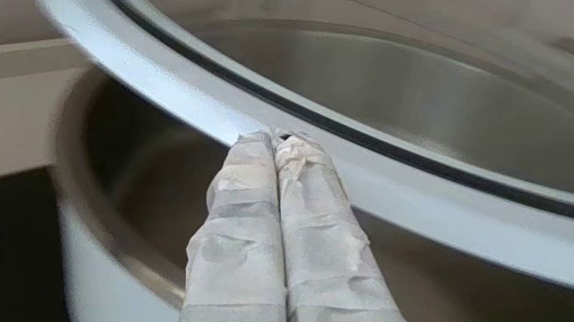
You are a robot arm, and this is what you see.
Prompt: In three-dimensional space, how far apart are the pot near (105, 294) and the spot at (172, 186)?
Options: 0.095 metres | 0.165 metres
Response: 0.165 metres

Prompt: Estimate how far from the lens the spot at (373, 64) is.
Options: 0.193 metres | 0.407 metres | 0.091 metres | 0.858 metres
Response: 0.407 metres

Prompt: How far is the pot near (105, 294) from where the picture was taken?
Options: 0.212 metres | 0.588 metres | 0.127 metres | 0.353 metres
Response: 0.212 metres

Prompt: distance camera the spot at (128, 274)
Options: 0.329 metres | 0.187 metres
Response: 0.187 metres

Prompt: How far from the camera would you say the spot at (422, 294) is?
Options: 0.353 metres | 0.240 metres
Response: 0.353 metres

